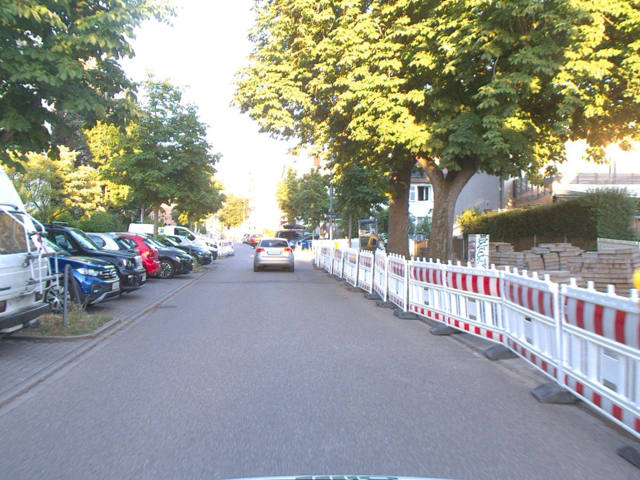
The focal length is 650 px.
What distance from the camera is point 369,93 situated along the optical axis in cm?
1846

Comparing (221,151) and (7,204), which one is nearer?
(7,204)

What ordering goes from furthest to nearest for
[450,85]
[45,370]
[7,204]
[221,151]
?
[221,151], [450,85], [7,204], [45,370]

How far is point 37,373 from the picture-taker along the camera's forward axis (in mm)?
7205

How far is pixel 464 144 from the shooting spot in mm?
17481

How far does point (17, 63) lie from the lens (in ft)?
30.1

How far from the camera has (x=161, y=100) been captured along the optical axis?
91.4 ft

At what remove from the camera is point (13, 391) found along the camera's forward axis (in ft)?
20.9

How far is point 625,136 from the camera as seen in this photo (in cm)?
2205

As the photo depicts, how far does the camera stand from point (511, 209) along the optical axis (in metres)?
26.7

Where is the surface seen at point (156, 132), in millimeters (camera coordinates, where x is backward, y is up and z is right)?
(-27830, 4428, -7081)

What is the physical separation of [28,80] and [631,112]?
1698 centimetres

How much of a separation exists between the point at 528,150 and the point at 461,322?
8.76 meters

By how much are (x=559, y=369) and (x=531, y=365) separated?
114cm

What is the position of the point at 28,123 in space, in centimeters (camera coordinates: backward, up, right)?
(-1023, 178, -465)

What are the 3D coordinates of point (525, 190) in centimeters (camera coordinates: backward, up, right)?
(-3189, 232, 1011)

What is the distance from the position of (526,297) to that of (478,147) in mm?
10751

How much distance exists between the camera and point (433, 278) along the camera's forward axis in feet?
38.0

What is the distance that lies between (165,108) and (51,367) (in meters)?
21.7

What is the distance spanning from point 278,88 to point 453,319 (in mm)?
10973

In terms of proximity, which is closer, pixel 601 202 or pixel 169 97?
pixel 601 202

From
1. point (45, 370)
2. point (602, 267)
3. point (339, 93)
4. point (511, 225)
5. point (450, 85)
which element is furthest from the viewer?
point (511, 225)

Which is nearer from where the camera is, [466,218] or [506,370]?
[506,370]
